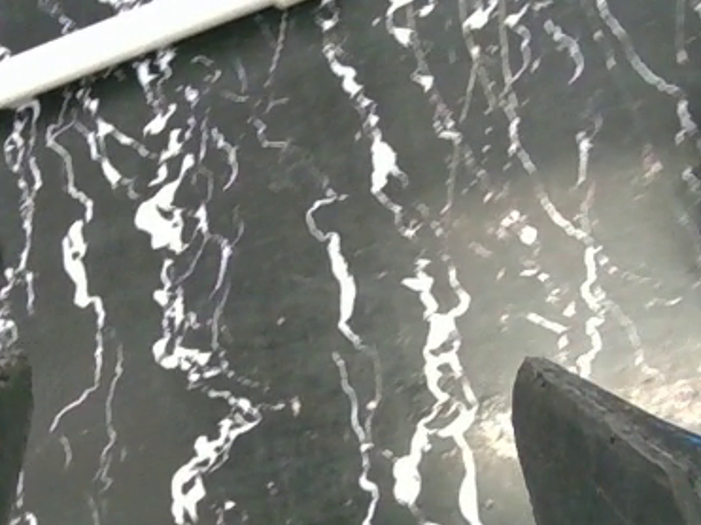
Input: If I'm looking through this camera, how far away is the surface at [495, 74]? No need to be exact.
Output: 17 inches
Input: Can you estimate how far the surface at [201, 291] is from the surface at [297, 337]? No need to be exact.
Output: 2 inches
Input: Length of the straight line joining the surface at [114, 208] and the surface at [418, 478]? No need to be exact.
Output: 9 inches
